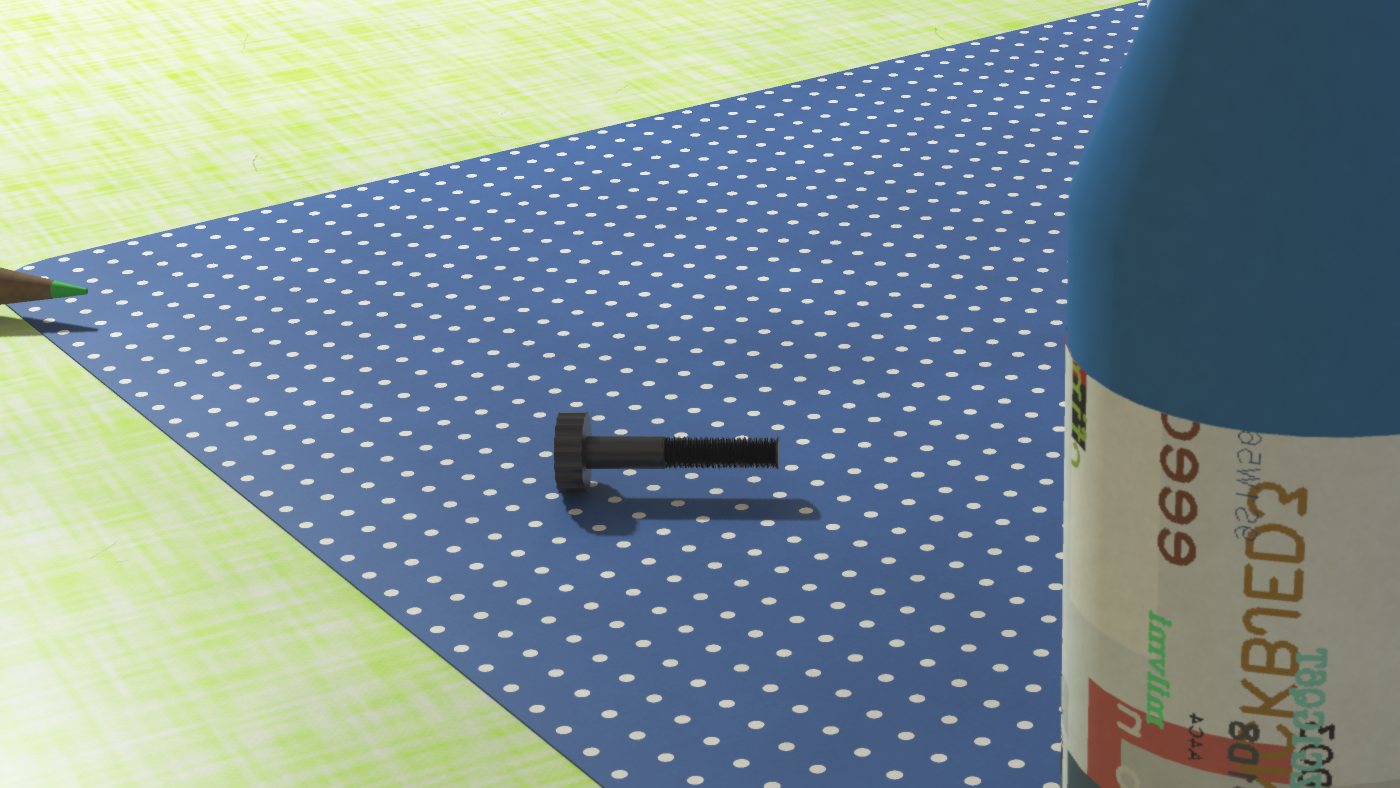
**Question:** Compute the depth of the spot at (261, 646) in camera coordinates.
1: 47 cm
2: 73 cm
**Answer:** 1

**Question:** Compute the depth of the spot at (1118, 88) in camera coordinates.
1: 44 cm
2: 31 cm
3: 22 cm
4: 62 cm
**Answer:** 2

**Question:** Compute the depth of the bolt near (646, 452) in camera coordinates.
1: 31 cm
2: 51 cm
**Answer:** 2

